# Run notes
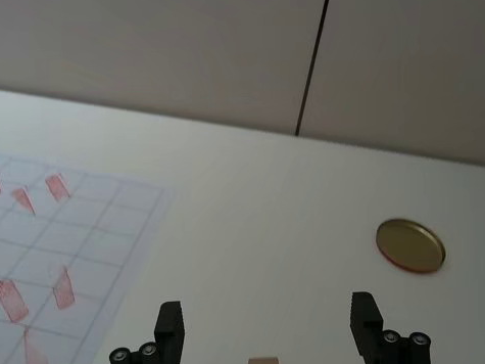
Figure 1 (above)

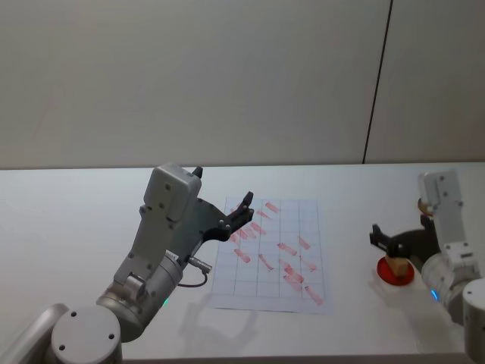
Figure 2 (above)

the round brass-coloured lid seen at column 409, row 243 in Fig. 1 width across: 2.6 inches
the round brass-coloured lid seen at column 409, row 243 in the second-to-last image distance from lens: 14.6 inches
